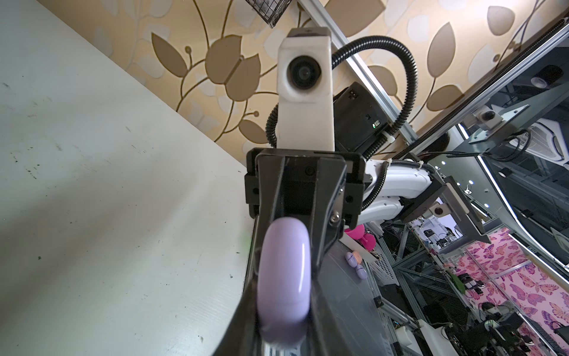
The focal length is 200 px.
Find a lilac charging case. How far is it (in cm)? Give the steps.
Position in the image: (283, 286)
Endpoints: (258, 280), (310, 283)
Span in the image = √((310 - 258)² + (283 - 280)²) = 52 px
True span ≈ 1.9 cm
Depth = focal length · true span / span in the image = 200 · 1.9 / 52 = 7.3 cm
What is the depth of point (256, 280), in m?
0.087
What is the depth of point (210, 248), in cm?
35.3
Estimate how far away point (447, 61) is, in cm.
52.9
